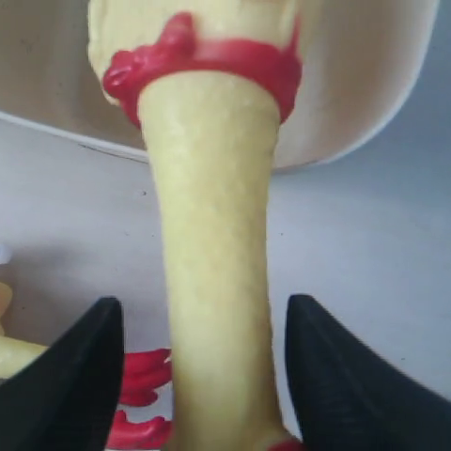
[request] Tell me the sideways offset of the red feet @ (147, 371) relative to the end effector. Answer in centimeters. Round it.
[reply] left: 2 centimeters
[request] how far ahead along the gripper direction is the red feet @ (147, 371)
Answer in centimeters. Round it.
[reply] around 5 centimeters
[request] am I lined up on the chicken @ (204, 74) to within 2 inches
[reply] nope
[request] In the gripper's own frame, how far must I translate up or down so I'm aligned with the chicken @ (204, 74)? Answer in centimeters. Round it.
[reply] up: 6 centimeters
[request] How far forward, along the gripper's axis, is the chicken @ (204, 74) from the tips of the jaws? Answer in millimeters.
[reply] around 27 millimeters
